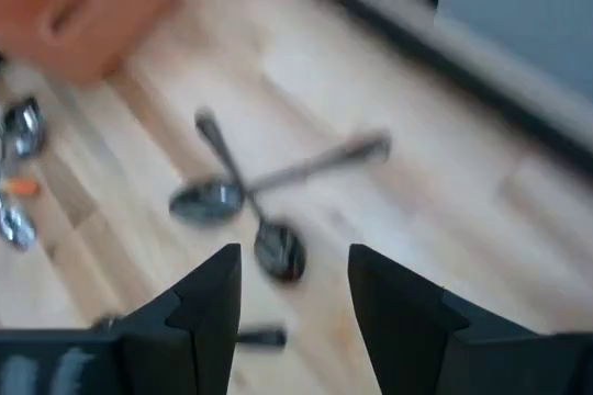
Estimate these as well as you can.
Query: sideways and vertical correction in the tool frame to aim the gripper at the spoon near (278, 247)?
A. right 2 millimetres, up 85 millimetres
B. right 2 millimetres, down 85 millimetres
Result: B
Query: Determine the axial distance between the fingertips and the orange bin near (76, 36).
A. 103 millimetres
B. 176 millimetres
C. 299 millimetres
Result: C
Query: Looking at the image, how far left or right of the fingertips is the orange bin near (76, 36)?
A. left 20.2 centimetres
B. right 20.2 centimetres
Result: A
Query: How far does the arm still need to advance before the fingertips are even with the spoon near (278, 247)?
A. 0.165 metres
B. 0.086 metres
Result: A
